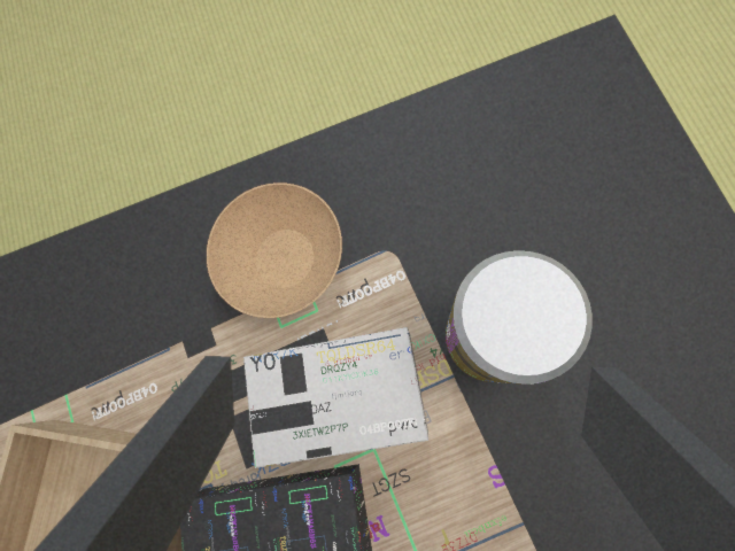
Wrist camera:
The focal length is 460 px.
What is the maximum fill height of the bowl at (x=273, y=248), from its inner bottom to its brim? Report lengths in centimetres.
2.9
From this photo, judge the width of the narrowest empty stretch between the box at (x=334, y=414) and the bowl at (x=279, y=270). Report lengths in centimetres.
2.5
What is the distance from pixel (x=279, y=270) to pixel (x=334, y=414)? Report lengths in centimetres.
13.0
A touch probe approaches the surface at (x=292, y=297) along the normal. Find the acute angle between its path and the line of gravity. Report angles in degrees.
44
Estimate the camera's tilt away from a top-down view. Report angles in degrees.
15
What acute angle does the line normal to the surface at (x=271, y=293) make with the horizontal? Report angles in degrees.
49
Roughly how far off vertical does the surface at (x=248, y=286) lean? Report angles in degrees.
47
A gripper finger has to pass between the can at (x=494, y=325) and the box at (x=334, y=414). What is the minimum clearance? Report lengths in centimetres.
2.5
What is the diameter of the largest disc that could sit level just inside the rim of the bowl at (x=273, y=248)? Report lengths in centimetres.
10.2
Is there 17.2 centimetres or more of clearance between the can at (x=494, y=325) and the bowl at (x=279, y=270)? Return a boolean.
False
